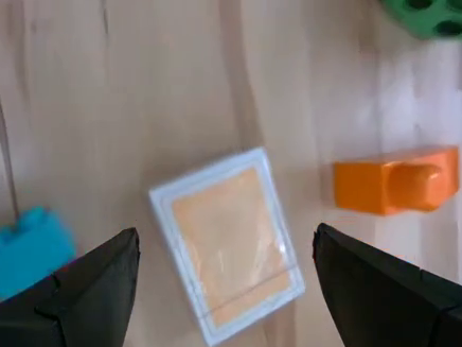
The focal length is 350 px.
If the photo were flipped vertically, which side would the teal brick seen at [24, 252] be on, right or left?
Left
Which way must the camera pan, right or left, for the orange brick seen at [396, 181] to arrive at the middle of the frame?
Right
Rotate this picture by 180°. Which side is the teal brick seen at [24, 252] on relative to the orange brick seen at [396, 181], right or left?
Right
